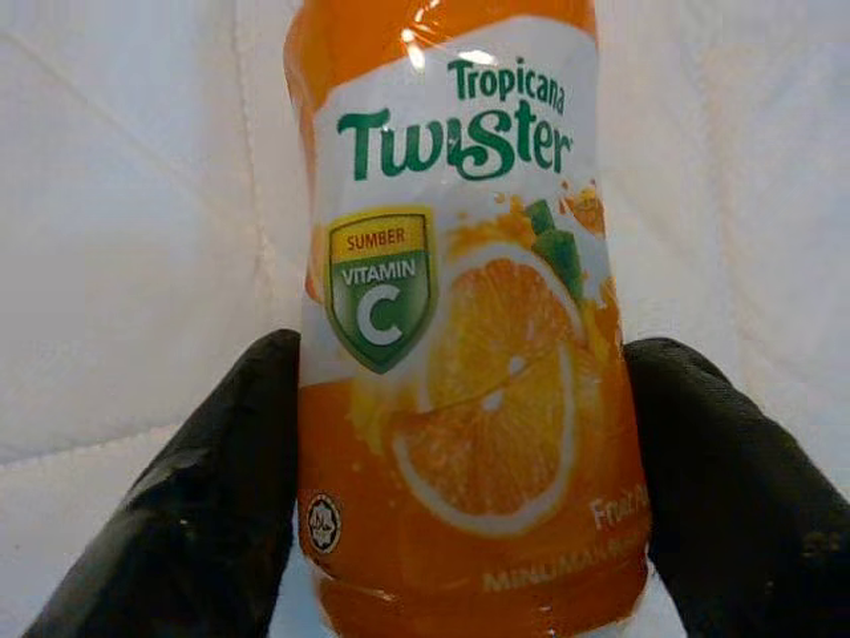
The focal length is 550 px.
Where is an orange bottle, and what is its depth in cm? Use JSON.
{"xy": [473, 505], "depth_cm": 6.7}
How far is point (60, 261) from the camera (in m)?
0.11
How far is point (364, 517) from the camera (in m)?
0.07
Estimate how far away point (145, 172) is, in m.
0.11
